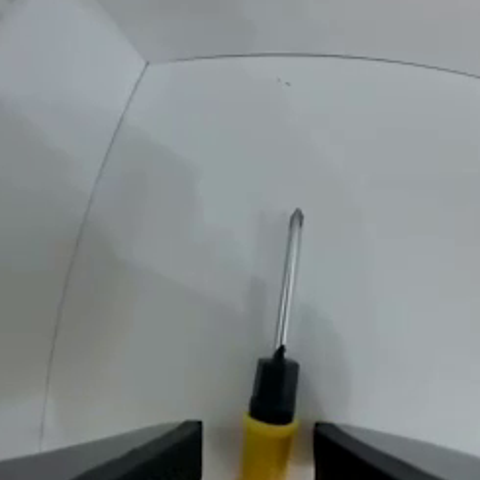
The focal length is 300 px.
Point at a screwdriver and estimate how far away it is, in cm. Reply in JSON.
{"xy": [271, 426], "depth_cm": 10.4}
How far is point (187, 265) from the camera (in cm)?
11.9
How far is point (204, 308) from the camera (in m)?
0.115
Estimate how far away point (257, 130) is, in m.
0.119
